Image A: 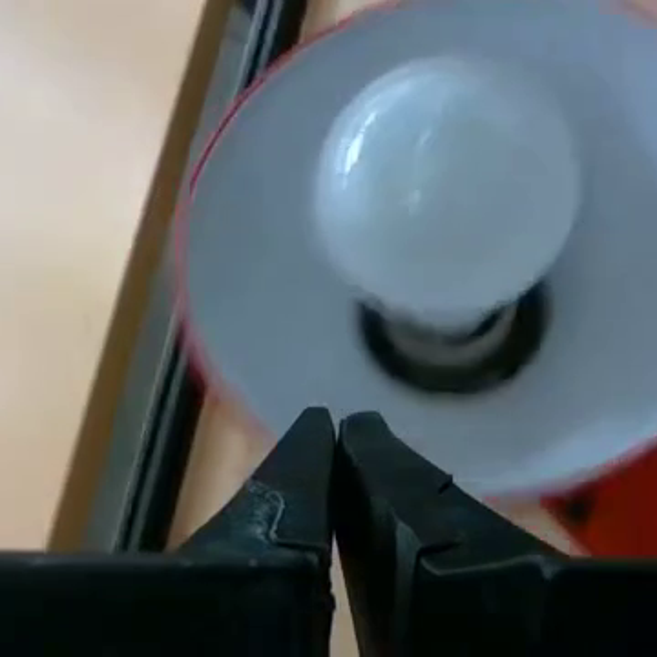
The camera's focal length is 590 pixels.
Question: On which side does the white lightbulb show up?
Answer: right

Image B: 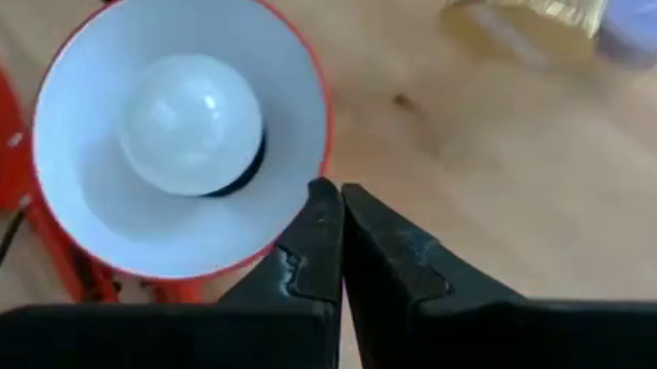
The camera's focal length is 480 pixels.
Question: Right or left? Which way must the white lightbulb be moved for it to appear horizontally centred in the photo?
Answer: right

